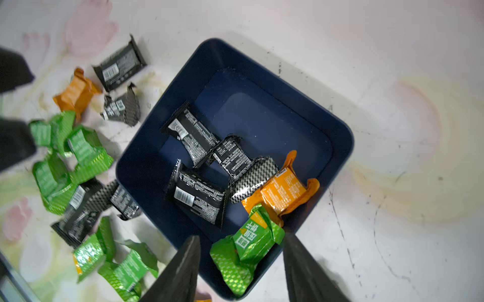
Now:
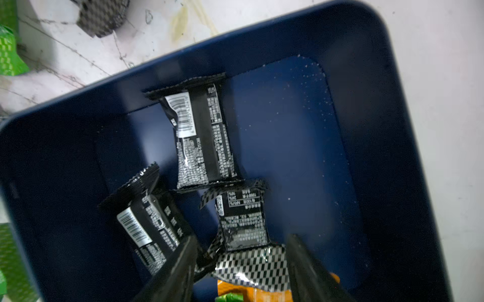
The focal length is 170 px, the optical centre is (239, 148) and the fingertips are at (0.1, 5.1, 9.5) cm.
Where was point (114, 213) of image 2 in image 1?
[172, 198]
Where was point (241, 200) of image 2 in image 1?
[225, 148]
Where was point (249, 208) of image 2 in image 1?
[230, 149]
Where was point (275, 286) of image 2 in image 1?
[267, 179]
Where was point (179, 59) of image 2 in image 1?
[164, 106]
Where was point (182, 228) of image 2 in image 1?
[206, 182]
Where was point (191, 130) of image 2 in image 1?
[185, 132]
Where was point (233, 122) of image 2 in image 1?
[205, 120]
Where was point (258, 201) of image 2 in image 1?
[233, 143]
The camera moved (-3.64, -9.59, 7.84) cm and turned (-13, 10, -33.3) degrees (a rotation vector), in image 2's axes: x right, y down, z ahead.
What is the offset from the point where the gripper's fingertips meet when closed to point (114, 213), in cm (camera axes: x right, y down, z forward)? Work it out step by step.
Match in image 1: (172, 198)
Lens distortion: small
With the camera's turn undone = (172, 198) rotated by (13, -10, 33.3) degrees = (130, 106)
Shift in y = 106 - 213 = -107 px
Pixels from centre = 106 - 148 = -42 px
Depth = (focal length · move down - pixels from centre · move ahead) / shift = (170 · (-9.59) - (-42) · 7.84) / (-107) = (-1630.3 - (-329.28)) / (-107) = -1301.02 / (-107) = 12.2 cm
Right of the camera ≈ -9.1 cm
Down from the camera ≈ 4.4 cm
From the fingertips = (right, down, depth) - fingertips = (-9.1, 4.4, 12.2) - (0.1, 5.1, 9.5) = (-9.2, -0.7, 2.7) cm
If I closed now, would that point be between the fingertips? no
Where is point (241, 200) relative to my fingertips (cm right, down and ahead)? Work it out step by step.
Match in image 1: (225, 148)
Lens distortion: small
With the camera's turn undone = (225, 148) rotated by (13, -10, 33.3) degrees = (209, 93)
Shift in y = 93 - 200 = -107 px
Pixels from centre = 93 - 148 = -55 px
Depth = (focal length · move down - pixels from centre · move ahead) / shift = (170 · (-9.59) - (-55) · 7.84) / (-107) = (-1630.3 - (-431.2)) / (-107) = -1199.1 / (-107) = 11.2 cm
Right of the camera ≈ 0.1 cm
Down from the camera ≈ 3.2 cm
From the fingertips = (right, down, depth) - fingertips = (0.1, 3.2, 11.2) - (0.1, 5.1, 9.5) = (0.0, -1.9, 1.7) cm
If I closed now, would that point be between the fingertips? no
